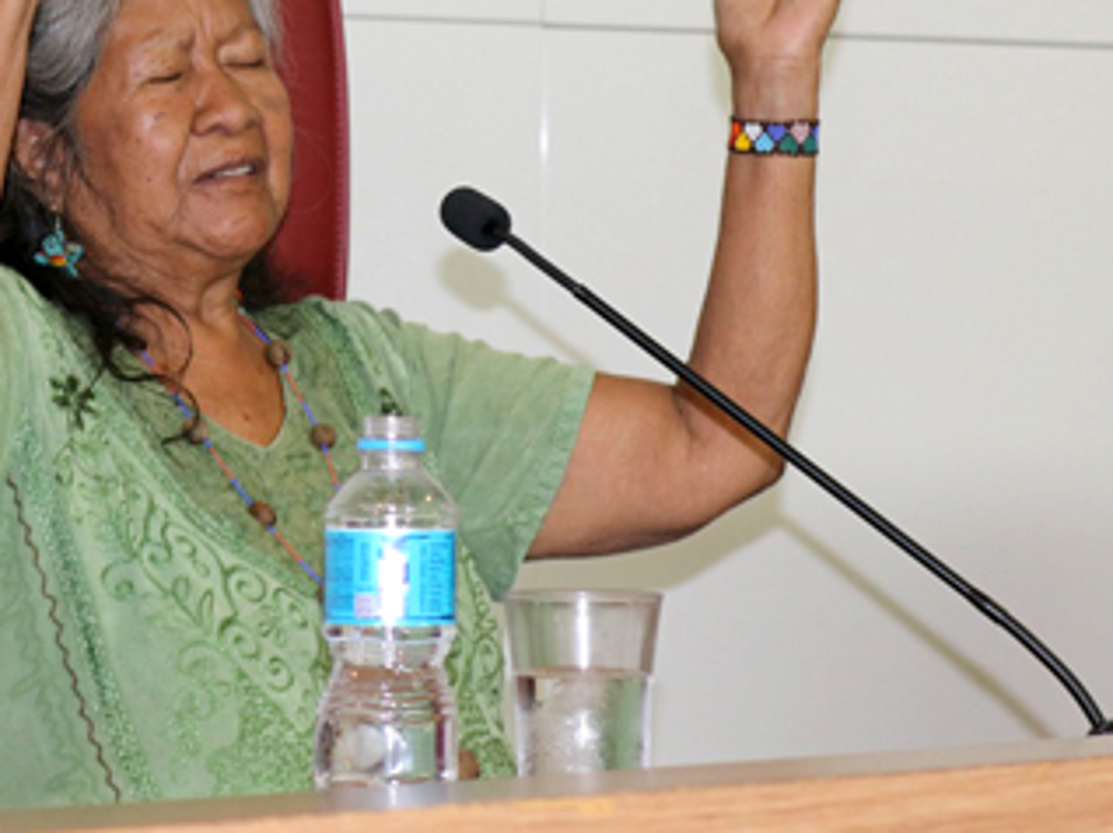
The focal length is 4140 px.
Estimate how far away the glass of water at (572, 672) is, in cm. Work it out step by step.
Opposite edges: (582, 590), (582, 774)
Real size ≈ 10.3 cm
Size in the image = 774 - 590 = 184 px
Depth = focal length × real size / size in the image = 4140 × 10.3 / 184 = 231.8 cm
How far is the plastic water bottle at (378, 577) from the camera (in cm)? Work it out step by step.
Opposite edges: (387, 413), (387, 784)
Real size ≈ 22.0 cm
Size in the image = 784 - 413 = 371 px
Depth = focal length × real size / size in the image = 4140 × 22.0 / 371 = 245.5 cm
